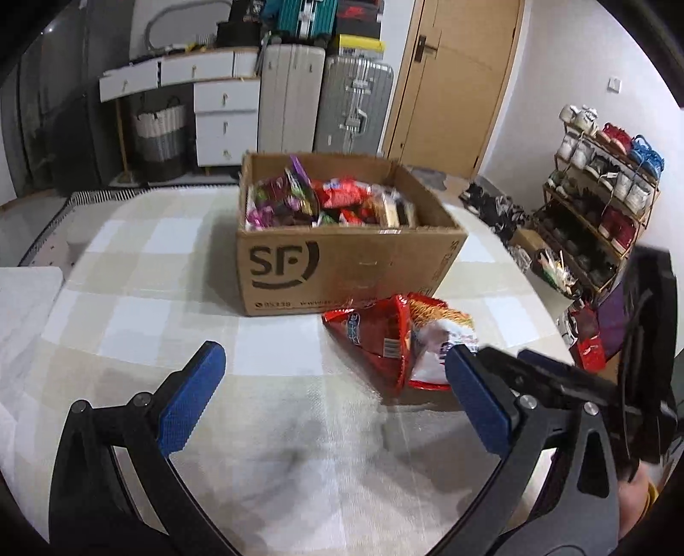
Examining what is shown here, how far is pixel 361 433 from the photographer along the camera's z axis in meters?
0.20

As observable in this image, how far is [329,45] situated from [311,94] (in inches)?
19.23

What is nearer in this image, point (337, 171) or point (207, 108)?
point (337, 171)

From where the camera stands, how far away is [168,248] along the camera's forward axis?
345mm

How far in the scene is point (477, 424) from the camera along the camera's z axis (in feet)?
0.23

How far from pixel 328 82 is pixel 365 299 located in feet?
4.59

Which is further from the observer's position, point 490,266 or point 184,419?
point 490,266

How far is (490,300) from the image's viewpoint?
1.094ft

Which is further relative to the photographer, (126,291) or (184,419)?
(126,291)

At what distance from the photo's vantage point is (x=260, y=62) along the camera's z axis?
1.06 m

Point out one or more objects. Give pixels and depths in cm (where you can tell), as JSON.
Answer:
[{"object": "brown cardboard box", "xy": [342, 265], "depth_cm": 24.6}, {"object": "red bag", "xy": [372, 334], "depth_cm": 22.9}, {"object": "wooden door", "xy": [453, 73], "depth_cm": 172.7}, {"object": "shoe rack", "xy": [599, 205]}, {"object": "table", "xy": [171, 265], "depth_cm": 32.0}]

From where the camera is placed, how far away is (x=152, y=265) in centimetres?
31.5

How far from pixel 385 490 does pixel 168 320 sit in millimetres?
281

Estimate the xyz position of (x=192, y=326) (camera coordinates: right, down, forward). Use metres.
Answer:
(-0.159, 0.061, 0.255)

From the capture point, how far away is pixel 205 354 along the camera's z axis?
0.299ft

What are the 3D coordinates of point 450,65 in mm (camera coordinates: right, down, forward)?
(1038, -1858, 1670)

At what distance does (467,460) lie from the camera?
6.85 inches

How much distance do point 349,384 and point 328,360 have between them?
0.03m
